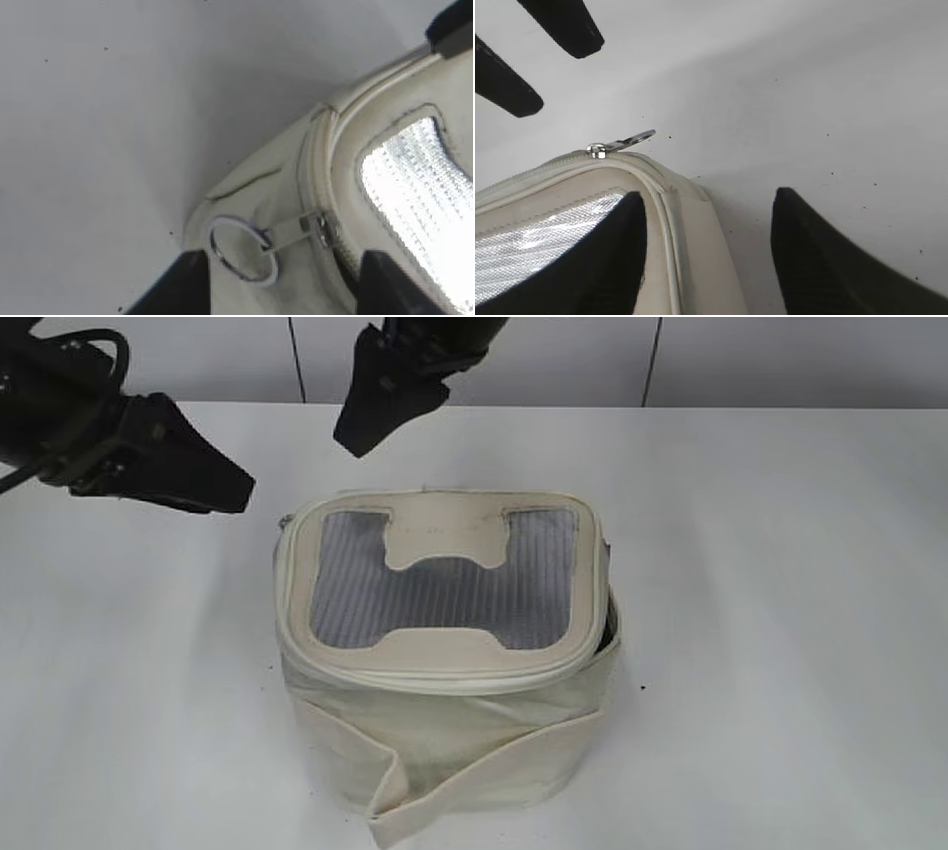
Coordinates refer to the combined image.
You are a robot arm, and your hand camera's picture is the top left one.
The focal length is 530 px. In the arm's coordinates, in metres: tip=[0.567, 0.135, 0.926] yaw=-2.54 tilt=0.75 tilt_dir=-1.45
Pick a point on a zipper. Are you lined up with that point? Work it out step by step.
Zipper: pixel (305, 229)
Going straight down, the gripper lands at: (147, 299)
Offset right in the image ≈ 0.020 m
Offset up in the image ≈ 0.020 m
Image right, in the arm's axes = (cos(yaw), sin(yaw)) = (cos(-2.54), sin(-2.54)) = (-0.824, -0.566)
Image up, in the arm's axes = (-sin(yaw), cos(yaw)) = (0.566, -0.824)
Move = offset right × image right + offset up × image up = 0.020 × (-0.824, -0.566) + 0.020 × (0.566, -0.824) = (-0.005, -0.028) m
New position = tip + move = (0.567, 0.135) + (-0.005, -0.028) = (0.562, 0.107) m
Distance to move = √((-0.005)² + (-0.028)²) = 0.028 m
Lined up (within 0.02 m)? 0.028 ≥ 0.02, so no
